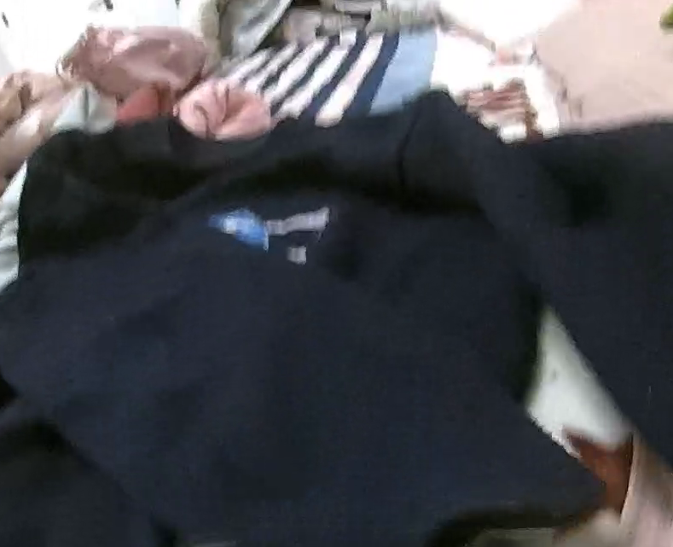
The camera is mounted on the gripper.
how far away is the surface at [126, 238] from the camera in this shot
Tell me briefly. 36.8 cm from the camera.
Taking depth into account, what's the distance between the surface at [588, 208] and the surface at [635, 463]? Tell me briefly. Roughly 10.5 cm in a straight line.
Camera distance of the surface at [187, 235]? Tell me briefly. 32.7 cm, roughly.
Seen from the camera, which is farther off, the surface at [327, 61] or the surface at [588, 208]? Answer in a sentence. My answer is the surface at [327, 61].
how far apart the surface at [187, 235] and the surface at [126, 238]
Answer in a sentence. That's roughly 7.2 cm.
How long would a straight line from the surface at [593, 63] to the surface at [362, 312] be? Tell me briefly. Roughly 34.1 cm.
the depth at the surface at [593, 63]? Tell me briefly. About 38.9 cm from the camera.
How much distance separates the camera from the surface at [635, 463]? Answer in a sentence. Its depth is about 15.0 cm.
